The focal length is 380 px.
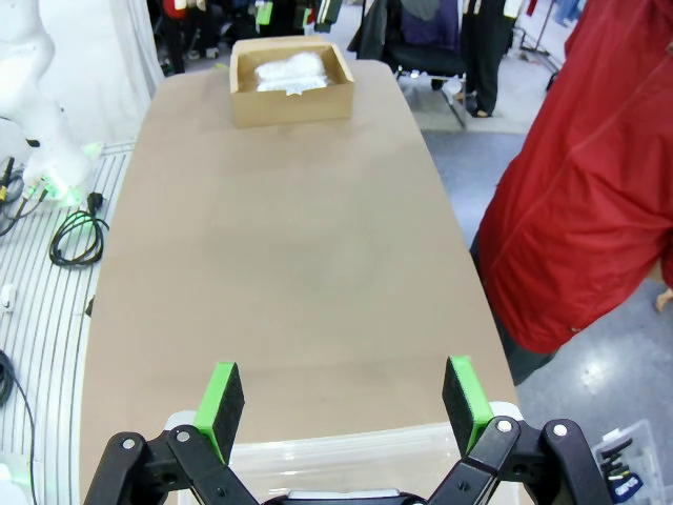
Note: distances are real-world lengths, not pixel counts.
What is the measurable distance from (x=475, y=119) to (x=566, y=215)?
2.103 m

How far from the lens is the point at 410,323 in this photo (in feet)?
1.700

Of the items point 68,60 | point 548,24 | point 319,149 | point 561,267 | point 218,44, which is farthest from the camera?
point 548,24

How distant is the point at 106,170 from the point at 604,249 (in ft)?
3.544

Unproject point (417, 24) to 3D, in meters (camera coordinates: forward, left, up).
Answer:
(2.076, -0.511, 1.496)

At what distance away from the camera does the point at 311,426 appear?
1.428 feet

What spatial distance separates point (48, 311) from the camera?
62.5 centimetres

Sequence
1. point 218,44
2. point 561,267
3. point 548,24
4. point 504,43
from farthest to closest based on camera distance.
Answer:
1. point 548,24
2. point 218,44
3. point 504,43
4. point 561,267

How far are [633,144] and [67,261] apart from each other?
1014 millimetres

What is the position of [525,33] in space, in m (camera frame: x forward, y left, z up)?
(3.100, -1.922, 2.328)

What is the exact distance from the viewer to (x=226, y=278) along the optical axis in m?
0.545

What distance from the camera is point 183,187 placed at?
640 millimetres

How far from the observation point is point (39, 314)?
621 millimetres

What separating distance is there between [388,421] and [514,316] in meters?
0.377

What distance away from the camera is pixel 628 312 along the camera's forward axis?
5.191 ft

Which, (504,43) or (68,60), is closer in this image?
(68,60)

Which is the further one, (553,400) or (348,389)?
(553,400)

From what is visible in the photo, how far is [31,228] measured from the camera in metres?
0.736

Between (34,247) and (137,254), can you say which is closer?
(137,254)

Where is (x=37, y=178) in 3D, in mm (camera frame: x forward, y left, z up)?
(717, 733, 202)

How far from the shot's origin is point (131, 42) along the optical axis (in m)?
1.549

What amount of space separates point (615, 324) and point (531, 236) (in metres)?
1.487

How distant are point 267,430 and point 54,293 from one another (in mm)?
573
